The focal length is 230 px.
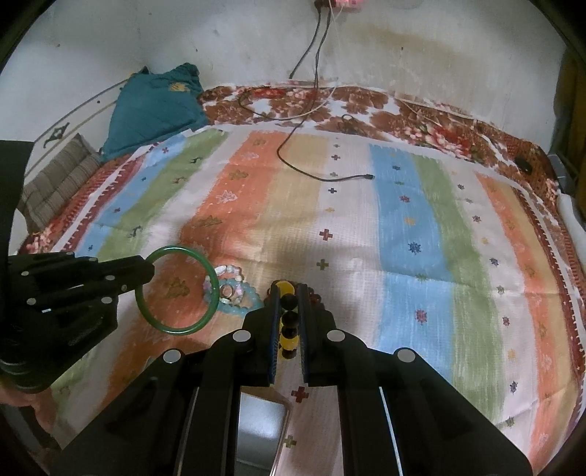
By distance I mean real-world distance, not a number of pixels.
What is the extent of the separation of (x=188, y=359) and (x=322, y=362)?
0.05 meters

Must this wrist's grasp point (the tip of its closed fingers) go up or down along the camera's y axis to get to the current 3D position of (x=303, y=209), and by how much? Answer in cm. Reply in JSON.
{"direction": "up", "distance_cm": 8.6}

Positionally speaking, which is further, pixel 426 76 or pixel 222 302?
pixel 426 76

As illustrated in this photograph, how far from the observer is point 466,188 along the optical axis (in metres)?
0.43

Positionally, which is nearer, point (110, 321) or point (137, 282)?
point (110, 321)

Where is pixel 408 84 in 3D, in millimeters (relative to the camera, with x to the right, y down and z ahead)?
(450, -603, 632)

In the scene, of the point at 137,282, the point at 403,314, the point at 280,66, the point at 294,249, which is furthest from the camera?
the point at 280,66

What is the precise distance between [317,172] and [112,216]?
0.46 m

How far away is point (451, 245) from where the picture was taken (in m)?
0.32

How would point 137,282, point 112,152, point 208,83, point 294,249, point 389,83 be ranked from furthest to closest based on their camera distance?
point 208,83 → point 389,83 → point 112,152 → point 294,249 → point 137,282

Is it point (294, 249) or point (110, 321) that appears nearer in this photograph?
point (110, 321)

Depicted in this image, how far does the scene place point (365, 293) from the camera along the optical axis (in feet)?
0.89

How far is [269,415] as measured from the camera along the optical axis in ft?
0.60

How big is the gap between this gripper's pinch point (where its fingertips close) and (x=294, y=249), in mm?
193

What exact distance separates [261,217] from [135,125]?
2.125ft

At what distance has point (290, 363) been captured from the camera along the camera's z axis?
22.6 cm

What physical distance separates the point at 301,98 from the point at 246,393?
0.84m

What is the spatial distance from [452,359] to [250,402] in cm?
25.2

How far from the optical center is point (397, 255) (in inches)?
12.12

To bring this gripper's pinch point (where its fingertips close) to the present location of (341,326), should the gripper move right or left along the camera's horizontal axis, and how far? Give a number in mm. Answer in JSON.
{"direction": "right", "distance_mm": 57}

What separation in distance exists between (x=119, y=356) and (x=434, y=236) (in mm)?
510

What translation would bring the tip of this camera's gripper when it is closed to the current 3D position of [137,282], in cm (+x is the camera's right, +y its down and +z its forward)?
(-11.3, -0.6, 0.3)

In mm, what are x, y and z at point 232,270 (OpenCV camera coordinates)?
(-83, 43, 304)

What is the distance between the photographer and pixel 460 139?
556 mm

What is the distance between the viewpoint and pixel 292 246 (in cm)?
32.5

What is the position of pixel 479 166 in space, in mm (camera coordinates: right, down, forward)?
(589, -231, 499)

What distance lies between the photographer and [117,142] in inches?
21.70
